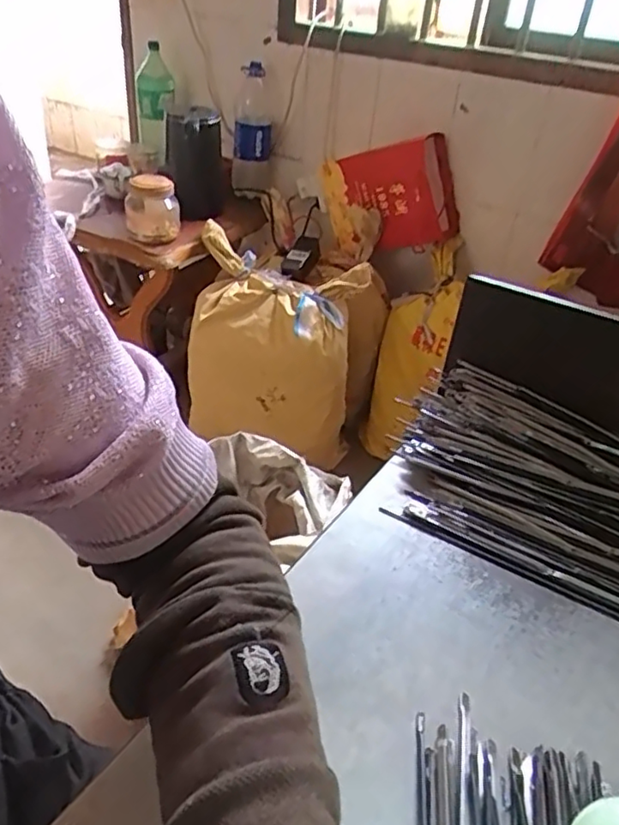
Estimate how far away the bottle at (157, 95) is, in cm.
148.5
